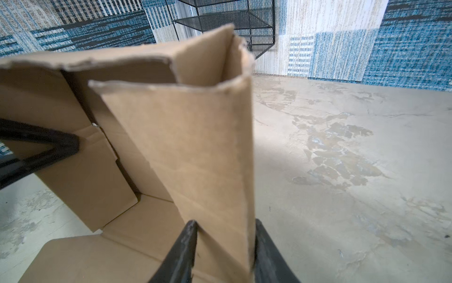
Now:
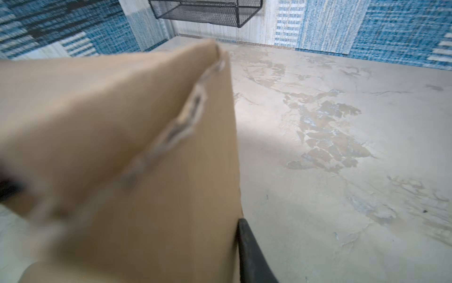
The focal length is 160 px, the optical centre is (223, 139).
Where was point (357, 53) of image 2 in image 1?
[370, 80]
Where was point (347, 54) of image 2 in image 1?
[360, 81]
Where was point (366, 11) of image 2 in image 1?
[374, 42]
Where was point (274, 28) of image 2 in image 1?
[286, 61]
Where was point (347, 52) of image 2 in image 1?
[360, 79]
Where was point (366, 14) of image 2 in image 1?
[375, 45]
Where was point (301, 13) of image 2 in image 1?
[311, 47]
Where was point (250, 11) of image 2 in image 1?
[264, 47]
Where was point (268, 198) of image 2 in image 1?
[270, 210]
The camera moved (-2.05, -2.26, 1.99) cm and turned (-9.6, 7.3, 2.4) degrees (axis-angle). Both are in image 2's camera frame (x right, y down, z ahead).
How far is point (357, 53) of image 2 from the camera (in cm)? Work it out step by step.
Same point in image 1: (370, 80)
Lens distortion: small, but non-square pixels can throw off triangulation
Estimated depth: about 39.6 cm
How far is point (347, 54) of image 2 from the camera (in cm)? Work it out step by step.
Same point in image 1: (360, 81)
Lens distortion: small, but non-square pixels can throw off triangulation
Estimated depth: about 41.0 cm
